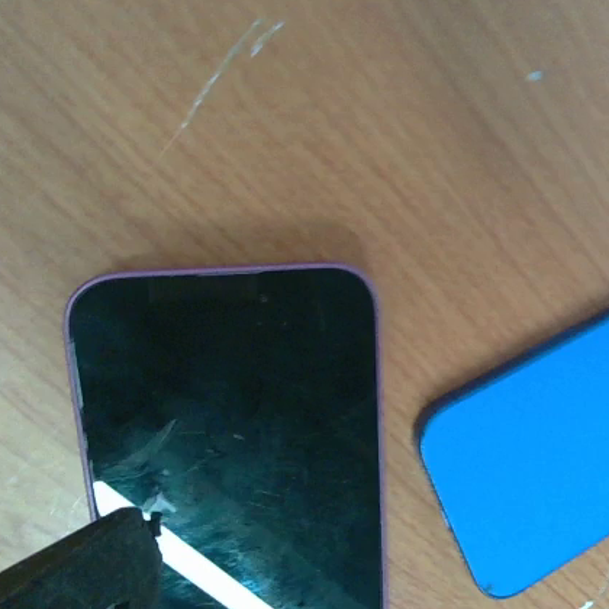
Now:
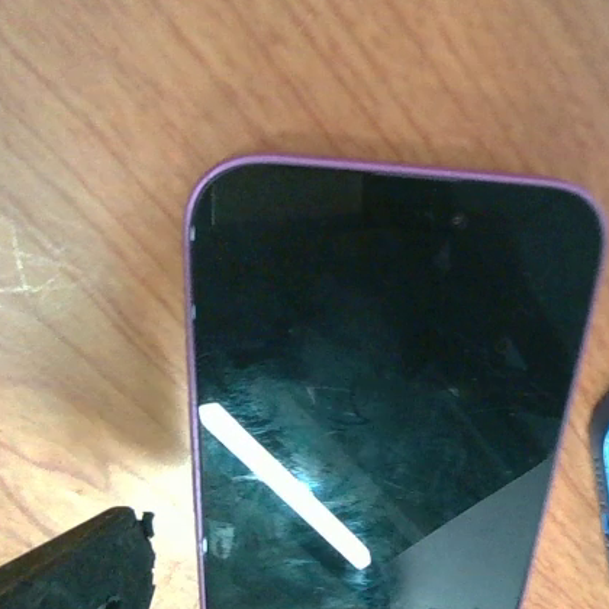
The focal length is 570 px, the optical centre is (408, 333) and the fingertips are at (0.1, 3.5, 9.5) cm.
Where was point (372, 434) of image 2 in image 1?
[230, 465]
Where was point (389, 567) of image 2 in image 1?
[264, 576]
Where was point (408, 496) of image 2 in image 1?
[267, 512]
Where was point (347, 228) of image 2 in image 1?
[184, 314]
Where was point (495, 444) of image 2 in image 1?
[329, 460]
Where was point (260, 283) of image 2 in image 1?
[124, 361]
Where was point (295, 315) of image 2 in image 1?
[154, 381]
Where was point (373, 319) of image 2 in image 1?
[214, 376]
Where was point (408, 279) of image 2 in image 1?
[235, 343]
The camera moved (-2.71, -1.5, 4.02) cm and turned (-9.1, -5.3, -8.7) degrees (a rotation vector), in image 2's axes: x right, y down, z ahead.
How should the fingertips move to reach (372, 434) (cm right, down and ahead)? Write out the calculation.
In image 1: (230, 465)
Lens distortion: small
Corrected for the turn = (230, 465) rotated by (9.1, 5.3, 8.7) degrees = (279, 347)
Shift in x = 279 - 372 = -93 px
Pixels from centre = 279 - 408 = -129 px
Depth = (focal length × move right - pixels from centre × move ahead) / shift = (570 × (-2.71) - (-129) × 4.02) / (-93) = (-1544.7 - (-518.58)) / (-93) = -1026.12 / (-93) = 11.0 cm
Right of the camera = (x - centre x) × depth / focal length = (372 - 408) × 11.0 / 570 = -0.7 cm
Down from the camera = (y - centre y) × depth / focal length = (434 - 333) × 11.0 / 570 = 1.9 cm
From the fingertips = (right, down, depth) - fingertips = (-0.7, 1.9, 11.0) - (0.1, 3.5, 9.5) = (-0.8, -1.6, 1.5) cm
Between the fingers? no
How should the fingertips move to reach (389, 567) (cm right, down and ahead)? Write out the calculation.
In image 1: (264, 576)
Lens distortion: small
Corrected for the turn = (264, 576) rotated by (9.1, 5.3, 8.7) degrees = (299, 453)
Shift in y = 453 - 567 = -114 px
Pixels from centre = 453 - 333 = 120 px
Depth = (focal length × move down - pixels from centre × move ahead) / shift = (570 × (-1.5) - 120 × 4.02) / (-114) = (-855 - 482.4) / (-114) = -1337.4 / (-114) = 11.7 cm
Right of the camera = (x - centre x) × depth / focal length = (389 - 408) × 11.7 / 570 = -0.4 cm
Down from the camera = (y - centre y) × depth / focal length = (567 - 333) × 11.7 / 570 = 4.8 cm
From the fingertips = (right, down, depth) - fingertips = (-0.4, 4.8, 11.7) - (0.1, 3.5, 9.5) = (-0.5, 1.3, 2.2) cm
Between the fingers? no
